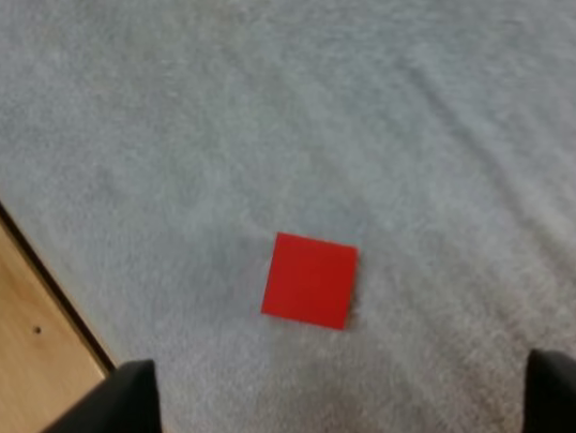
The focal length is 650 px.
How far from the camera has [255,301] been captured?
0.32 meters

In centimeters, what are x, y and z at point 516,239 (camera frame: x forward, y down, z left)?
(32.4, 1.2, -11.4)

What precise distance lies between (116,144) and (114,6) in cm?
7.6

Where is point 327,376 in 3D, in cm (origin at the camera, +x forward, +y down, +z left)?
(31.2, 7.7, -1.9)

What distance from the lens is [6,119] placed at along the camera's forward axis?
34.4cm

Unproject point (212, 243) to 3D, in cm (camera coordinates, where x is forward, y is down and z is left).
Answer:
(32.8, 1.4, 3.8)

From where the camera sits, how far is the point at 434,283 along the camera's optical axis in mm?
320

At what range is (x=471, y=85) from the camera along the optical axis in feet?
1.11

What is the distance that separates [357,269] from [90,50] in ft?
0.59

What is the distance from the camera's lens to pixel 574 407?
88 millimetres

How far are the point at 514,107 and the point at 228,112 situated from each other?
0.483 ft

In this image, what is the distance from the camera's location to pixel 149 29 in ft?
1.12

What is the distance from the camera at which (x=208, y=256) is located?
32.6 cm

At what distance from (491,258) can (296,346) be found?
0.11 meters

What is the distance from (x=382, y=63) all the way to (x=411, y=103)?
0.03 m

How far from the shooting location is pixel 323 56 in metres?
0.34

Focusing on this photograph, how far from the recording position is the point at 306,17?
13.79 inches

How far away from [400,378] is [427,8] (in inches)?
7.60
